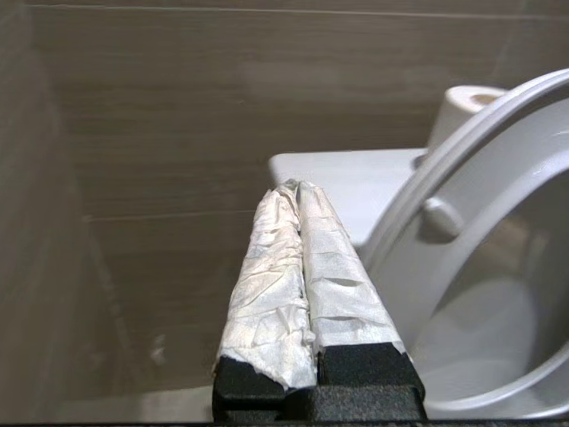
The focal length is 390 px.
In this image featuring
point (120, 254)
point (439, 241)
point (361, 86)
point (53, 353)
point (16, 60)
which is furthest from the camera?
point (120, 254)

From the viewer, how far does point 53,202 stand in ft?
1.615

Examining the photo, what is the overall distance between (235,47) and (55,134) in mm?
270

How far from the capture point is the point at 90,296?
24.41 inches

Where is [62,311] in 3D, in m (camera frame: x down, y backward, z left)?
(0.137, -0.511, 0.308)

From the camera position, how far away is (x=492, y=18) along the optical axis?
1.889 feet

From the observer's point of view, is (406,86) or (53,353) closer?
(53,353)

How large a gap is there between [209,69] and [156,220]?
0.268 metres

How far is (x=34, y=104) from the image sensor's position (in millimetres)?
444

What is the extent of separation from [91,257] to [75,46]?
1.102ft

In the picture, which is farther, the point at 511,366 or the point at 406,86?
the point at 406,86

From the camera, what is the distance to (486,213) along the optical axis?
0.318 meters

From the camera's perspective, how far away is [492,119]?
0.283 m

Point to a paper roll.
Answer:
[464,113]

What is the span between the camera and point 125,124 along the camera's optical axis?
1.743ft

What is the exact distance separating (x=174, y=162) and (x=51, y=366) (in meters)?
0.324

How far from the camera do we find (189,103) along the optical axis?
536 mm

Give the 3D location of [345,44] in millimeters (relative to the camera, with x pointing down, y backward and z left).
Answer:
(-234, -541, -85)

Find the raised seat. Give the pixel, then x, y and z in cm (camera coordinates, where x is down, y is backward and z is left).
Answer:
(470,153), at (-4.5, -29.8, -13.9)
